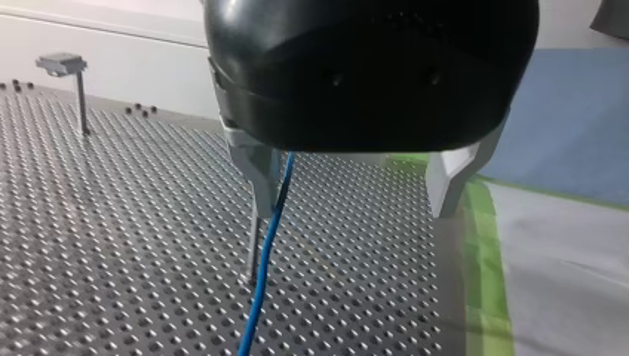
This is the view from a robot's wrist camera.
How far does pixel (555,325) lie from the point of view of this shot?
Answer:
roughly 43.4 cm
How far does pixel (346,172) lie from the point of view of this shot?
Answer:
roughly 69.3 cm
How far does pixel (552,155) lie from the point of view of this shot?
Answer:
roughly 85.3 cm
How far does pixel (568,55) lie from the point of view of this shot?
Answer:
roughly 104.3 cm
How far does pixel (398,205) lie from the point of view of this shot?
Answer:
roughly 61.3 cm
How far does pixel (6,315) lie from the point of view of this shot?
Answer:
roughly 34.6 cm
